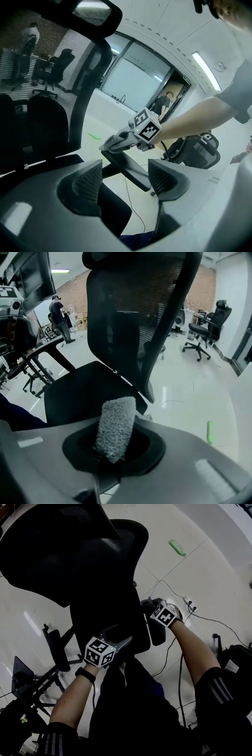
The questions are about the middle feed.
The seat located at (82,391) is at a depth of 0.395 m.
From the viewpoint of this photo, the surface at (47,343) is 0.305 m away.
The range from the camera to the surface at (111,380) is 0.444 m.
In camera coordinates, the surface at (103,302) has a depth of 0.236 m.
The surface at (177,413) has a depth from the camera of 0.744 m.
In this image, the depth of the surface at (50,362) is roughly 1.486 m.
The segment joining the surface at (148,356) and the surface at (177,413) has a length of 0.851 m.
In camera coordinates, the surface at (150,342) has a depth of 0.175 m.
